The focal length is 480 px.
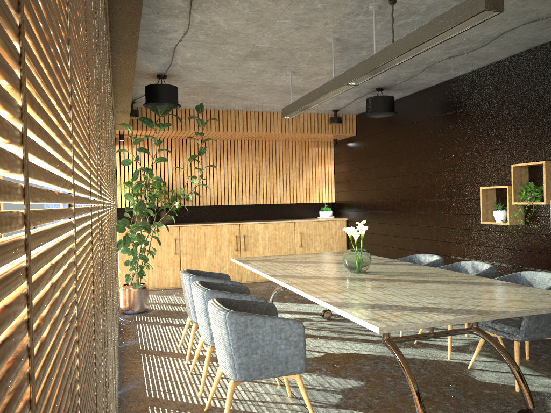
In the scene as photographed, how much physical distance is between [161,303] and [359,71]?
5383 millimetres

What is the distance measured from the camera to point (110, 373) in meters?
1.97

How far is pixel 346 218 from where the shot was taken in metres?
10.7

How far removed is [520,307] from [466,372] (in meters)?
1.61

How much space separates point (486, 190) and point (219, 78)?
4.02m

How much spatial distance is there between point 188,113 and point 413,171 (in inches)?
168

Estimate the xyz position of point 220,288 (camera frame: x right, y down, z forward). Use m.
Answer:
(-0.55, 0.83, 4.80)

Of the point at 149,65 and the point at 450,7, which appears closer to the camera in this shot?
the point at 450,7

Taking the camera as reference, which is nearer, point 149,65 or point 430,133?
point 149,65

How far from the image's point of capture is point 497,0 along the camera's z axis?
3067mm

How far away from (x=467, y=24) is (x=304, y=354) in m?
2.60

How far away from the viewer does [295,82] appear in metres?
7.22

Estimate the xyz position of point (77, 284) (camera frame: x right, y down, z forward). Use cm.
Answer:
(-26, 10, 63)

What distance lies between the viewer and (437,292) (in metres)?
3.83

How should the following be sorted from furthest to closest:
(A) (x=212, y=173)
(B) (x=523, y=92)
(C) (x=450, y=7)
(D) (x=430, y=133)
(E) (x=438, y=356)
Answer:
(A) (x=212, y=173), (D) (x=430, y=133), (B) (x=523, y=92), (E) (x=438, y=356), (C) (x=450, y=7)

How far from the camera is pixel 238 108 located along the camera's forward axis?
914cm

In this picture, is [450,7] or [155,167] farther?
[155,167]

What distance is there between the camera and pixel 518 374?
3.54 m

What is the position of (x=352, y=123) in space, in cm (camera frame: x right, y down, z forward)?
(163, -175, 1013)

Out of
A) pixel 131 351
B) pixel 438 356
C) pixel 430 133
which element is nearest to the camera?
pixel 438 356

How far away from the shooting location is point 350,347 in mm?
5457

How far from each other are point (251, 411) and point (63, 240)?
3728 millimetres

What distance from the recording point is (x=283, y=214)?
11.1 m
